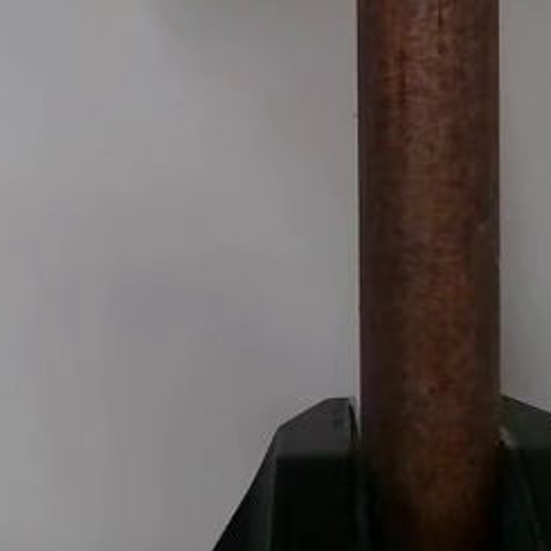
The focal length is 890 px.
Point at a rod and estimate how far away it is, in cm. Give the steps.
Position in the image: (426, 140)
Edges: (360, 342), (500, 341)
Apparent size = √((500 - 360)² + (342 - 341)²) = 140 px
Actual size ≈ 1.2 cm
Distance from the camera = focal length · actual size / apparent size = 890 · 1.2 / 140 = 7.6 cm
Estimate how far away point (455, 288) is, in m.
0.07
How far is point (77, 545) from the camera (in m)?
0.11
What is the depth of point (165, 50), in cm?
11.3
